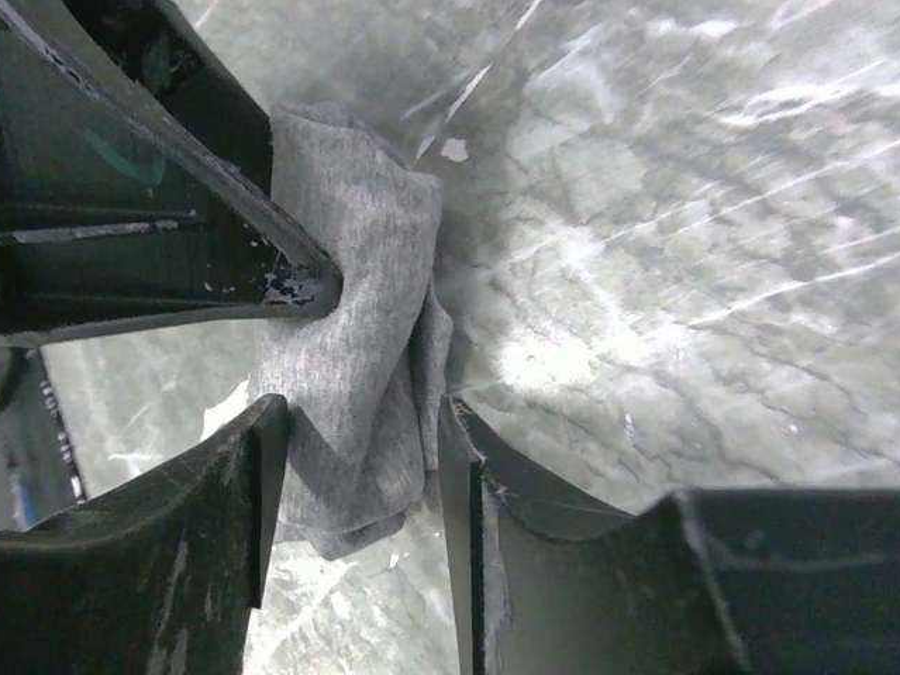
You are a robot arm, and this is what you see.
<question>With the gripper not moving, is it right or left that the white fleck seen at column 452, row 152 must go in the image to align with it?</question>
<answer>Left.</answer>
<question>To get to the white fleck, what vertical direction in the photo does the grey cloth seen at column 352, row 364 need to move in?</question>
<answer>Up.</answer>
